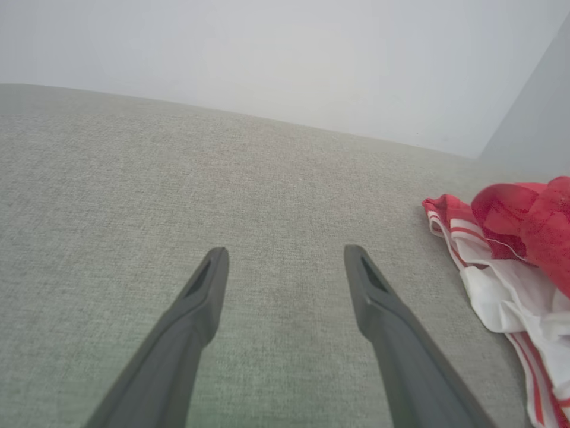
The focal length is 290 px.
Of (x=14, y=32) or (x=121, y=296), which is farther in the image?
(x=14, y=32)

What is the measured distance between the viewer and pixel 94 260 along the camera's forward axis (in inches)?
6.60

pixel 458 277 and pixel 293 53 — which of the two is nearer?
pixel 458 277

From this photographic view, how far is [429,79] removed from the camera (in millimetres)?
524

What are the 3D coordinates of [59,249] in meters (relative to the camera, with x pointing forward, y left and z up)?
(0.169, 0.132, -0.021)

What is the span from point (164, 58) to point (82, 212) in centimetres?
40.1

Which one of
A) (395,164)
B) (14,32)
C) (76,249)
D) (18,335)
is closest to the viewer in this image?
(18,335)

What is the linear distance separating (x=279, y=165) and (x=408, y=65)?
1.315 feet

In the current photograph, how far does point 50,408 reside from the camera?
118 millimetres

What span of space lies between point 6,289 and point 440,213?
0.915 feet

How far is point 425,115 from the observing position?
567 millimetres

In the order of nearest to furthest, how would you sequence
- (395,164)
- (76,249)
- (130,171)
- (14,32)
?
(76,249)
(130,171)
(395,164)
(14,32)

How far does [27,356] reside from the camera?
0.13 metres

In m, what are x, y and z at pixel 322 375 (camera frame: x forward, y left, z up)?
(0.142, -0.018, -0.078)

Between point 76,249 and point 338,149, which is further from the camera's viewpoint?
point 338,149

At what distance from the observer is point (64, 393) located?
12.3 cm

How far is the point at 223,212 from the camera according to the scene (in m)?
0.21

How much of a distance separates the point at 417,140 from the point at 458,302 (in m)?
0.50

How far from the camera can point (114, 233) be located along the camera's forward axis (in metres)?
0.18

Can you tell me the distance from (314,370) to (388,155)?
25.4cm

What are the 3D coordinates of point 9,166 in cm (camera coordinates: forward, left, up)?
(21.4, 20.9, 3.6)

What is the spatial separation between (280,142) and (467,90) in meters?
0.46

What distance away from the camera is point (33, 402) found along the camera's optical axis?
0.12 m
